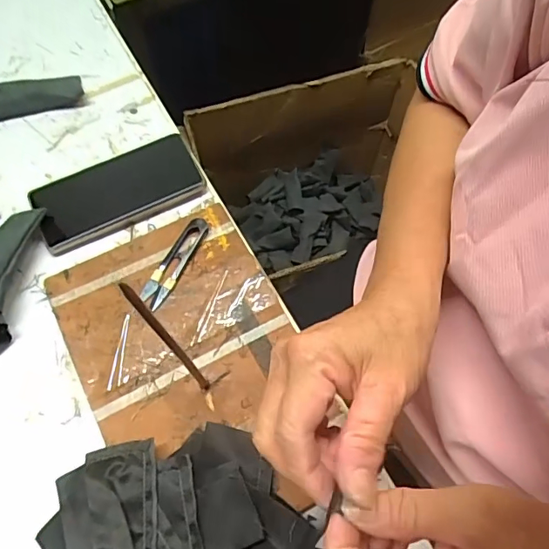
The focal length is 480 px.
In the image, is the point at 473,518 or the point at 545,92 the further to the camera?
the point at 545,92

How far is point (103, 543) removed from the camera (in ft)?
1.094

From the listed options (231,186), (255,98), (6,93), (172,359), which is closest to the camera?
(172,359)

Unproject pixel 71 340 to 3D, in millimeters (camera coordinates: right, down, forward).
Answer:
(-173, 56, 411)

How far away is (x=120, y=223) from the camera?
0.461 m

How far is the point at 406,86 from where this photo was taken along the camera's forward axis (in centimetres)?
94.3

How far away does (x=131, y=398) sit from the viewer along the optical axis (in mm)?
392

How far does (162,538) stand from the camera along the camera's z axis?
1.092 feet

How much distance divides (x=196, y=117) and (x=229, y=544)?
2.328 feet

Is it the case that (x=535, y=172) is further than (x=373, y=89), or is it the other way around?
(x=373, y=89)

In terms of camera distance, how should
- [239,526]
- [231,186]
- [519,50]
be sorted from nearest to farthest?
1. [519,50]
2. [239,526]
3. [231,186]

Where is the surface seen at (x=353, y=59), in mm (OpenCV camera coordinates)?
(184, -501, 1130)

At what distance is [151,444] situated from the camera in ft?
1.168

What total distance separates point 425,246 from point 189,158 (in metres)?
0.289

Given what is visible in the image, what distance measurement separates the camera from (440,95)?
32.5cm

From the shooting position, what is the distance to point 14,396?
403 millimetres

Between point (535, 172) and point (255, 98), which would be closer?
point (535, 172)

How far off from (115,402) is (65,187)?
0.220m

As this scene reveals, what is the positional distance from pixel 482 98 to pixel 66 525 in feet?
1.346

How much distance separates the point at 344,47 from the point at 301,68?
0.342ft

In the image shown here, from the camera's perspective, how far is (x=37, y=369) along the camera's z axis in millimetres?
413

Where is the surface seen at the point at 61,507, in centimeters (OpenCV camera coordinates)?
(-16.0, 17.5, 36.4)
